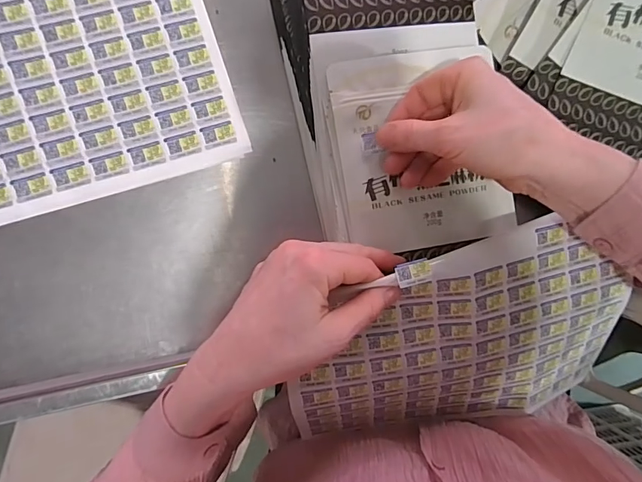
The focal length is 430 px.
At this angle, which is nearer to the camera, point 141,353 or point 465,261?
point 465,261

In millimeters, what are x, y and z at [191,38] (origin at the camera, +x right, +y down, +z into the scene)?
(-98, -155, 342)

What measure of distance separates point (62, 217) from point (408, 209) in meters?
0.27

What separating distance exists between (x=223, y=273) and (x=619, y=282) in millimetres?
321

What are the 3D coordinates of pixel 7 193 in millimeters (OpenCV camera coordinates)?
(-230, -34, 335)

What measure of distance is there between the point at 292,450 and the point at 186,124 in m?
0.29

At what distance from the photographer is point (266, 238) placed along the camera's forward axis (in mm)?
360

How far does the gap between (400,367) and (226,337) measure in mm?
140

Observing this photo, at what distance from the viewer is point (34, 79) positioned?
0.33 m

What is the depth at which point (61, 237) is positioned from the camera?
347 millimetres

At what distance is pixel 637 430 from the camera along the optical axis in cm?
112.7

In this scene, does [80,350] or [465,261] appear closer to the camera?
[465,261]

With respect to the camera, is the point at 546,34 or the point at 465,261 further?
the point at 546,34

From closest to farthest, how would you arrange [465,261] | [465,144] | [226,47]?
[465,144], [465,261], [226,47]

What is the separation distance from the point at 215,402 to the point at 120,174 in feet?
0.62

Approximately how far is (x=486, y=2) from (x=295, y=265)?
0.28 meters

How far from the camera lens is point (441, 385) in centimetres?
34.3

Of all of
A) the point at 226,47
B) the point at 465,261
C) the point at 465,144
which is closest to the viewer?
the point at 465,144

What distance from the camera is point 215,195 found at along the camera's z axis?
35.1 centimetres

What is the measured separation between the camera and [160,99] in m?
0.34

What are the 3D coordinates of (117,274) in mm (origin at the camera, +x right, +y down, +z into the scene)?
(-160, 27, 353)

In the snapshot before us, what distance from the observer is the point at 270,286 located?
27.0cm

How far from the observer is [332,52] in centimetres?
33.4
